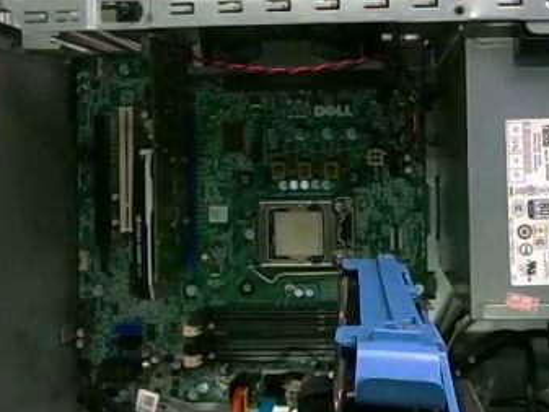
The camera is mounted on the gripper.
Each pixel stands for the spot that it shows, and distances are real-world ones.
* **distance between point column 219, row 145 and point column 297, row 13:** 18.1 cm.
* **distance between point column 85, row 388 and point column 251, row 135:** 20.1 cm.
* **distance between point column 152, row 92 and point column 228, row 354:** 18.8 cm.
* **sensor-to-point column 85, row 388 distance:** 45.5 cm.
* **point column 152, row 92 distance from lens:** 38.3 cm.
